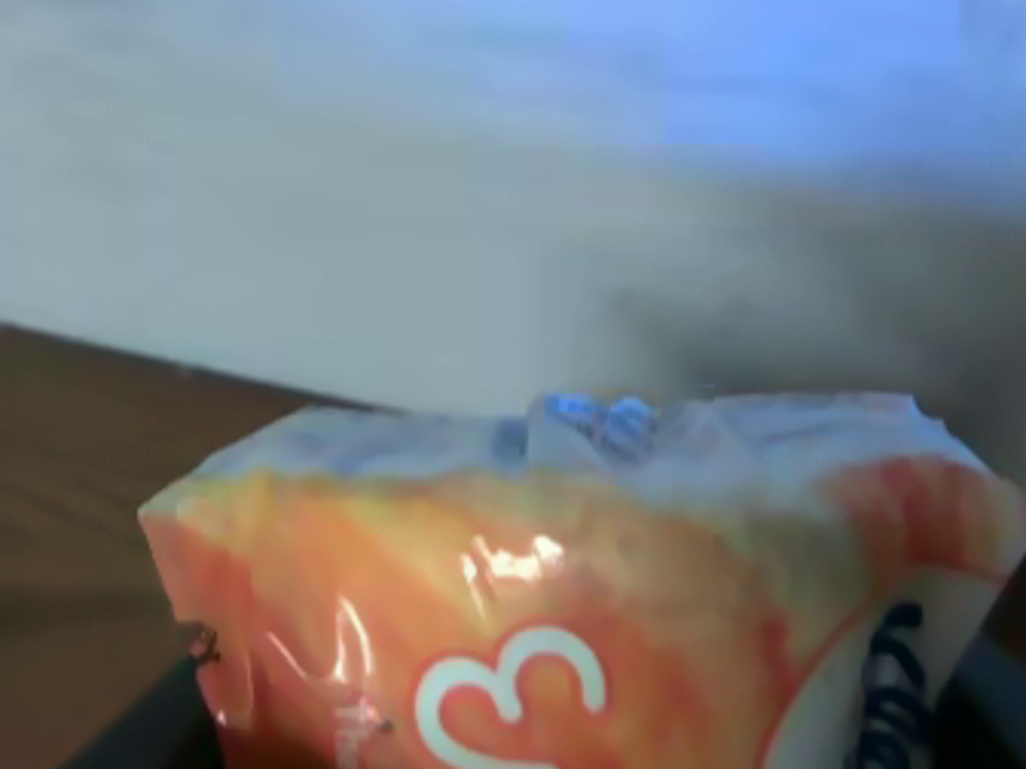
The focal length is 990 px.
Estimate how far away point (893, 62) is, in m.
0.15
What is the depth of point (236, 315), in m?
0.28
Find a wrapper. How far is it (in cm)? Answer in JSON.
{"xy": [584, 624], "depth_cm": 5.9}
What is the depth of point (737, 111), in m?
0.17
